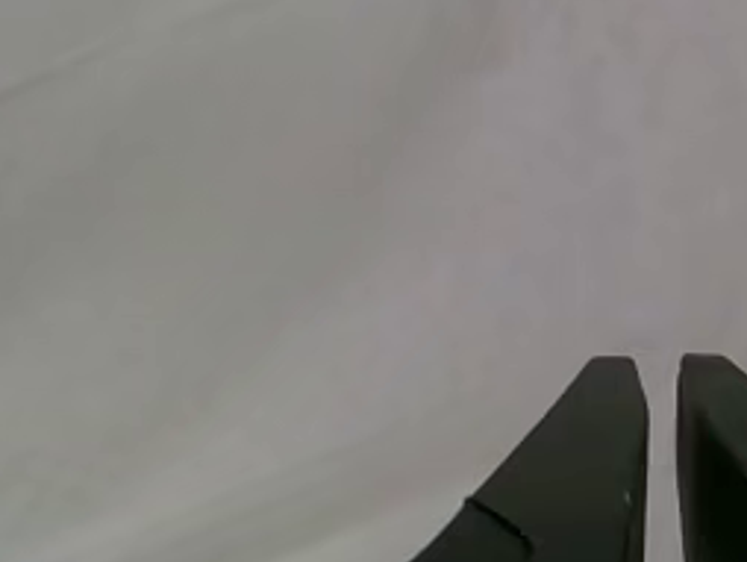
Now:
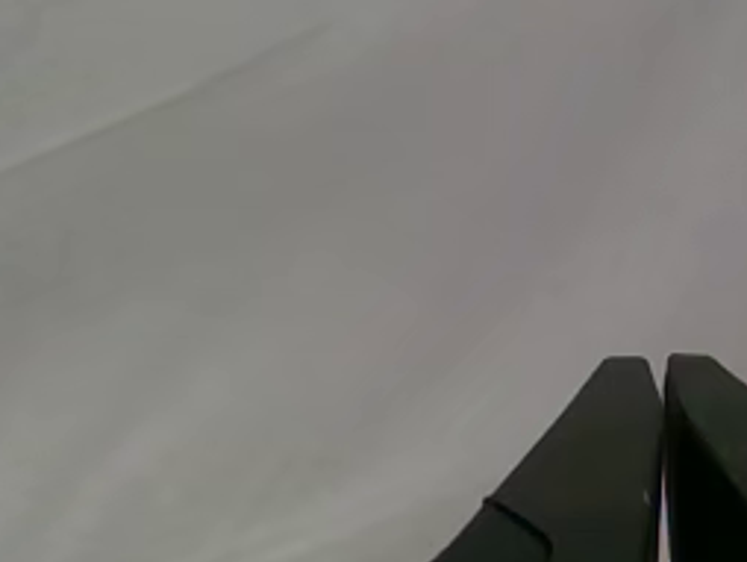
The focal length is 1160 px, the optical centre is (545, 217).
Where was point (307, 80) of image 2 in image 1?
[72, 111]
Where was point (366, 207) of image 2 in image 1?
[128, 238]
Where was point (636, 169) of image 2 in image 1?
[394, 203]
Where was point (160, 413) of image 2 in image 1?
out of view
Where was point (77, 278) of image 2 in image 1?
out of view
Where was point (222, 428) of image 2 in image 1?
out of view
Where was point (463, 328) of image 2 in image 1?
[221, 358]
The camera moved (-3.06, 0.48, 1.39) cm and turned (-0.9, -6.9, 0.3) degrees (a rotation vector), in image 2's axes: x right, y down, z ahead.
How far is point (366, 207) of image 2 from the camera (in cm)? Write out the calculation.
Match in image 1: (128, 238)
Lens distortion: small
With the camera's turn undone = (128, 238) rotated by (0.9, 6.9, -0.3) degrees = (280, 221)
Disparity in x = 280 - 366 = -86 px
Pixels from centre = 280 - 545 = -265 px
Depth = (focal length × move right - pixels from centre × move ahead) / disparity = (1160 × (-3.06) - (-265) × 1.39) / (-86) = (-3549.6 - (-368.35)) / (-86) = -3181.25 / (-86) = 37.0 cm
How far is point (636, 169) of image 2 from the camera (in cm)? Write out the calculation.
Match in image 1: (394, 203)
Lens distortion: small
With the camera's turn undone = (394, 203) rotated by (0.9, 6.9, -0.3) degrees = (534, 185)
Disparity in x = 534 - 636 = -102 px
Pixels from centre = 534 - 545 = -11 px
Depth = (focal length × move right - pixels from centre × move ahead) / disparity = (1160 × (-3.06) - (-11) × 1.39) / (-102) = (-3549.6 - (-15.29)) / (-102) = -3534.31 / (-102) = 34.7 cm
